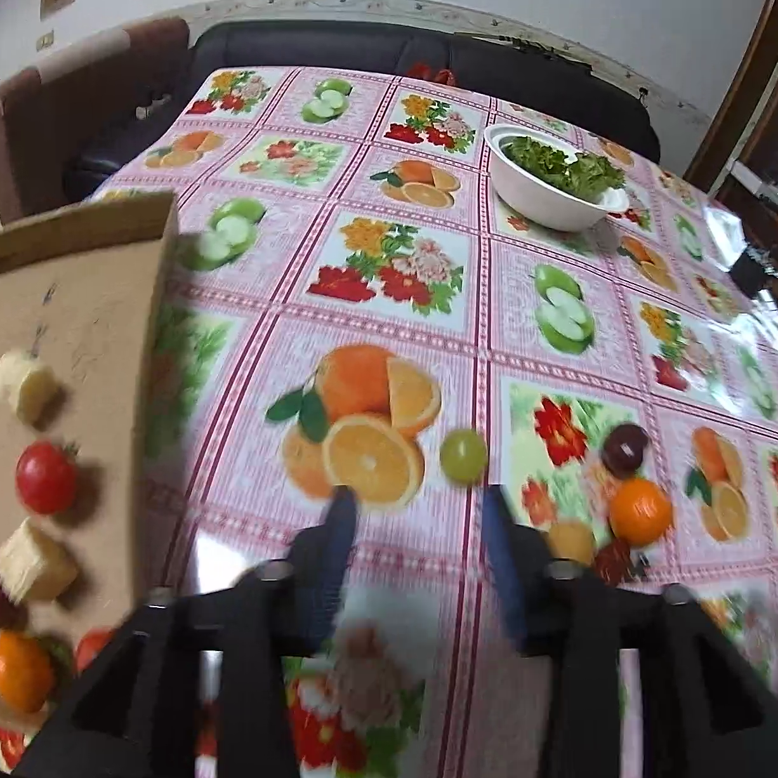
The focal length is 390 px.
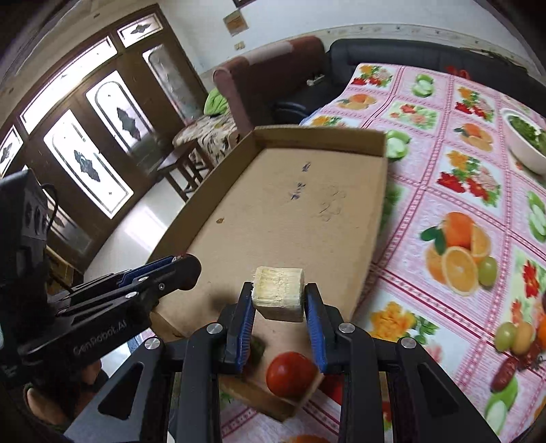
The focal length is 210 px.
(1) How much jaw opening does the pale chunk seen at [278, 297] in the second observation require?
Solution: 2.7 cm
